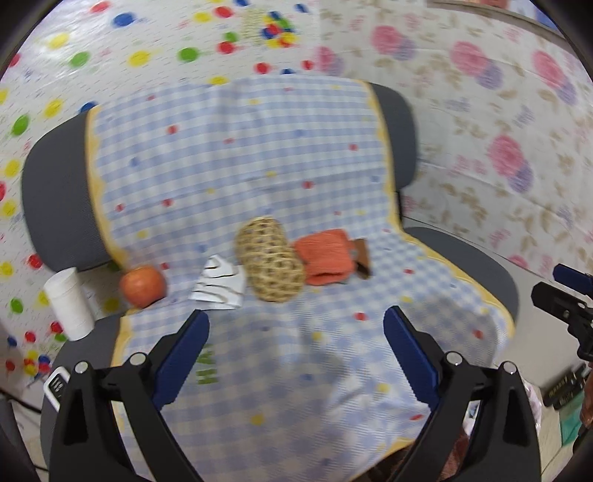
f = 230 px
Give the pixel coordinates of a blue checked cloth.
x=259, y=167
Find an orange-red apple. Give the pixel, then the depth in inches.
x=143, y=285, 11.9 inches
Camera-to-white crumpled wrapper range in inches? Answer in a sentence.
I'd say 12.9 inches.
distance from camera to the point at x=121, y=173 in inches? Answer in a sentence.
The point at x=121, y=173 sits about 10.3 inches away.
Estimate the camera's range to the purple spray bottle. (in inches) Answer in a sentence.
There isn't a purple spray bottle in this view.
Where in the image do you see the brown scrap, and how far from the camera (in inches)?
x=362, y=257, 14.2 inches
